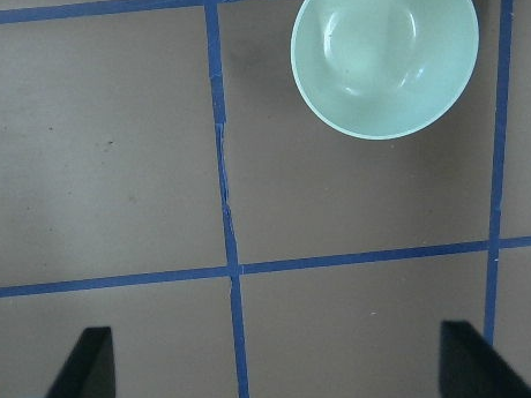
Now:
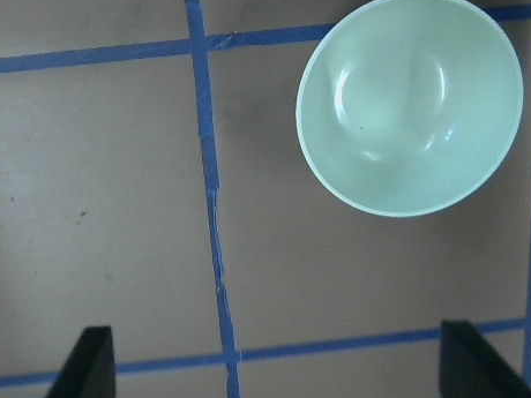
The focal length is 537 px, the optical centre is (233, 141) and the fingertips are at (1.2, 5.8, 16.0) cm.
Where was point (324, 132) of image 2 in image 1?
[315, 72]
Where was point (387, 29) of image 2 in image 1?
out of view
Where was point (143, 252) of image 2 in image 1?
[161, 177]
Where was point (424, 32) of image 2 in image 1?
out of view
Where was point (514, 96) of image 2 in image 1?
[471, 39]
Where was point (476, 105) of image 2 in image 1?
[441, 48]
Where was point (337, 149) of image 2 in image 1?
[326, 86]
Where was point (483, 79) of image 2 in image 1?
[446, 26]
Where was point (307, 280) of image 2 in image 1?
[300, 203]
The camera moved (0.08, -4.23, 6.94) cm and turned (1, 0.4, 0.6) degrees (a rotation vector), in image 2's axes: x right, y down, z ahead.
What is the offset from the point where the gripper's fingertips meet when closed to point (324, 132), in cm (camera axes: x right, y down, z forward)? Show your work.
Match in image 1: (315, 72)
Lens distortion: small
Corrected for the turn = (315, 72) rotated by (-1, -0.4, -0.6) degrees = (310, 81)
Disparity in y = 81 - 132 = -51 px
Pixels from centre = 81 - 141 = -60 px
Depth = (focal length * move down - pixels from centre * move ahead) / disparity = (537 * (-4.23) - (-60) * 6.94) / (-51) = (-2271.51 - (-416.4)) / (-51) = -1855.11 / (-51) = 36.4 cm
Right of the camera = (x - centre x) * depth / focal length = (324 - 233) * 36.4 / 537 = 6.2 cm
Down from the camera = (y - centre y) * depth / focal length = (132 - 141) * 36.4 / 537 = -0.6 cm
Offset = (right, down, depth) - fingertips = (6.2, -0.6, 36.4) - (1.2, 5.8, 16.0) = (5.0, -6.4, 20.4) cm
If I closed now, would that point be between the fingertips? no
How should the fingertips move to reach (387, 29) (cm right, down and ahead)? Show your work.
Match in image 1: out of view, so can't triangulate
Depth ≈ 34.6 cm
Right of the camera = (x - centre x) * depth / focal length = (387 - 233) * 34.6 / 537 = 9.9 cm
Down from the camera = (y - centre y) * depth / focal length = (29 - 141) * 34.6 / 537 = -7.2 cm
Offset = (right, down, depth) - fingertips = (9.9, -7.2, 34.6) - (1.2, 5.8, 16.0) = (8.7, -13.0, 18.6) cm
If I closed now, would that point be between the fingertips? no
